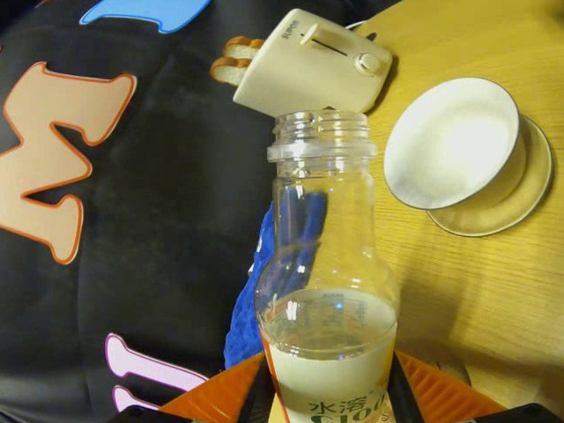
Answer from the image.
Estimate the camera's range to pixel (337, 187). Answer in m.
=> 0.09 m
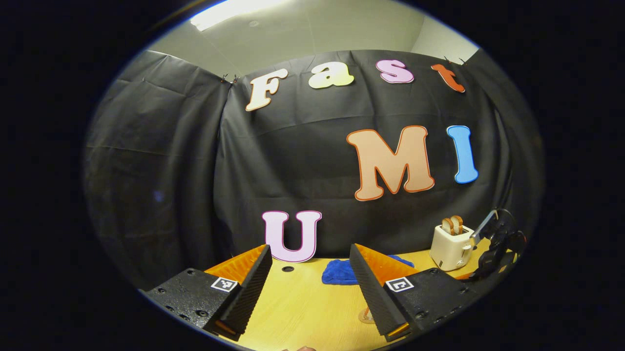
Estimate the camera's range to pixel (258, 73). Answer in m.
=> 0.76 m
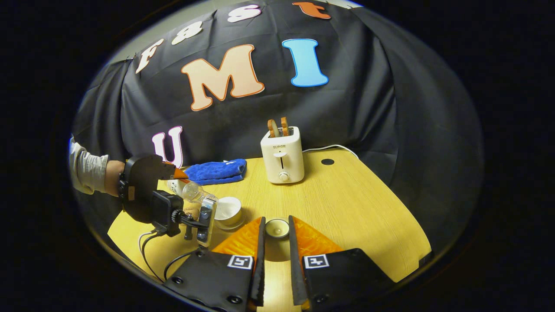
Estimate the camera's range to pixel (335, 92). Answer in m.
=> 0.51 m
